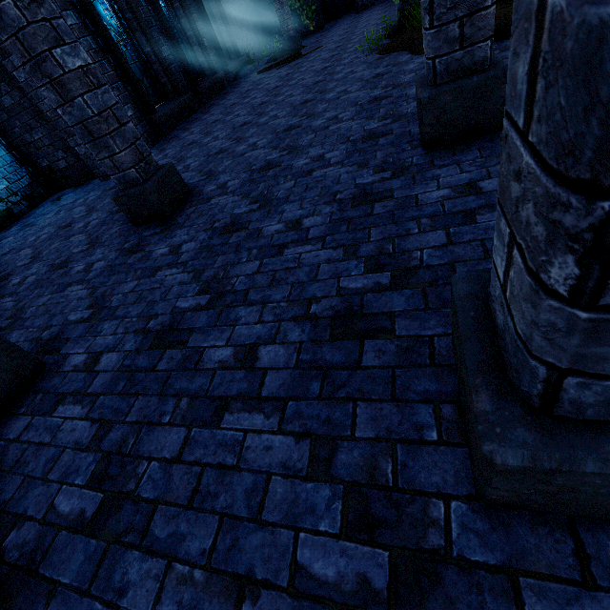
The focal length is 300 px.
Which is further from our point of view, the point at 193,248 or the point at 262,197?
the point at 262,197

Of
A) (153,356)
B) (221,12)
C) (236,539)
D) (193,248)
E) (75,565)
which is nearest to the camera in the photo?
(236,539)

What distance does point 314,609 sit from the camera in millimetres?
1062

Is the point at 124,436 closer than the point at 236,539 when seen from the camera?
No

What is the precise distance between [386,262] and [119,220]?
478 cm

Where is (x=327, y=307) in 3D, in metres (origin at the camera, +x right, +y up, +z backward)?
(0.15, -0.02, -2.04)

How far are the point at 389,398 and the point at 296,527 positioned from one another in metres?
0.67

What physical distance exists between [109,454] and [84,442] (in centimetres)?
27

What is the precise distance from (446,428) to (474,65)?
9.80ft

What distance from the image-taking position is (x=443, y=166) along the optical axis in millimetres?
2764

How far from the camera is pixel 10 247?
6.49 meters

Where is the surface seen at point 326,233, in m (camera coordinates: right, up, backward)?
(0.19, 0.62, -2.66)

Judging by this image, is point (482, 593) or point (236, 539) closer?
point (482, 593)

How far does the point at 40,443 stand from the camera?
2.08m

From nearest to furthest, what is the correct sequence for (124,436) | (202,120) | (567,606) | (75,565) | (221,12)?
(567,606), (75,565), (124,436), (202,120), (221,12)

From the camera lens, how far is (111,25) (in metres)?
8.55

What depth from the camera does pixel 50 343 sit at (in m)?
2.99

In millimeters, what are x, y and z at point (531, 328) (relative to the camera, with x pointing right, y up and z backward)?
(485, -50, -654)

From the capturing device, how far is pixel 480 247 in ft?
6.38

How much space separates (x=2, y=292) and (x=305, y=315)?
5.20 meters

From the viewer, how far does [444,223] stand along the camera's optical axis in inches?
87.4

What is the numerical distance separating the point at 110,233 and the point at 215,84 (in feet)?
35.8

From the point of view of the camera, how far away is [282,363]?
1847 mm
